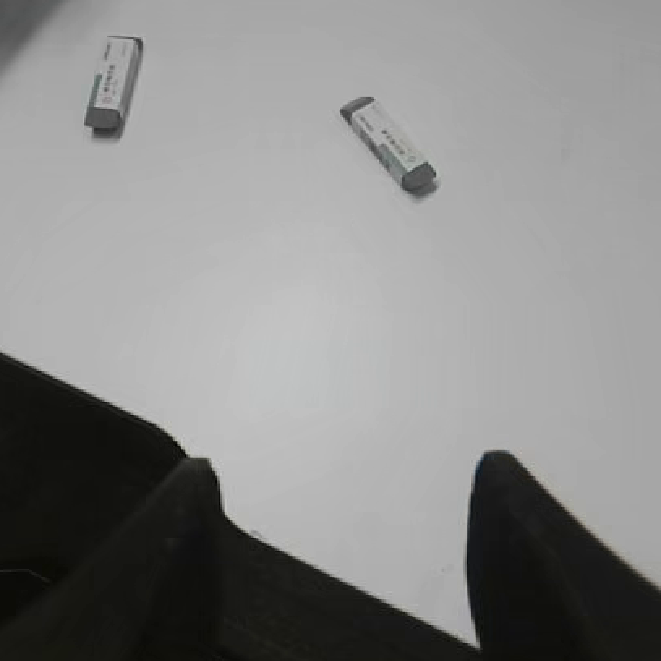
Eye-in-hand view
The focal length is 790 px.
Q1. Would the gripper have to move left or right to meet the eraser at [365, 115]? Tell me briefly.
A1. Looks like right.

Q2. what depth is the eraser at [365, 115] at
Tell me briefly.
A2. About 393 millimeters.

